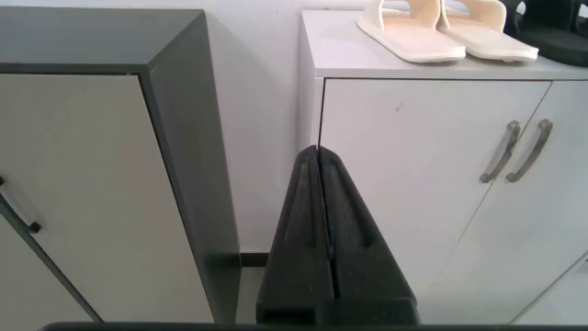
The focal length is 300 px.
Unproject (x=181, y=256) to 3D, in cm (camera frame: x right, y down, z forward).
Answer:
(-13.9, 10.9, 37.0)

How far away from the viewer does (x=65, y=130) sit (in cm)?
25.4

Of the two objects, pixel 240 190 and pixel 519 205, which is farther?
pixel 240 190

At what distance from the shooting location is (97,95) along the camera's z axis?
0.24 metres

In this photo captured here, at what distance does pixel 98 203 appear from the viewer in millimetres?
307

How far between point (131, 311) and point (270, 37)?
45.2 centimetres

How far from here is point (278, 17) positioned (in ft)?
1.31

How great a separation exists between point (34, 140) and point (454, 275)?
0.53m

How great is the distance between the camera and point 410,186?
0.31m

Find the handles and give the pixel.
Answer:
(510,153)

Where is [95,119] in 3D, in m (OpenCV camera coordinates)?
(-0.167, -0.042, 0.249)

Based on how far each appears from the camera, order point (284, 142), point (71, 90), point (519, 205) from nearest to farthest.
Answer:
point (71, 90)
point (519, 205)
point (284, 142)

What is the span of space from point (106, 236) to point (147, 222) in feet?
0.19

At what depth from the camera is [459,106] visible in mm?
256

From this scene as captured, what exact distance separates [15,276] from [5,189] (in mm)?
164

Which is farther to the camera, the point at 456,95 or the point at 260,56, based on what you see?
the point at 260,56

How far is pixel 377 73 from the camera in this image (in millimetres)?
233

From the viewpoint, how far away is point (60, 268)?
372mm
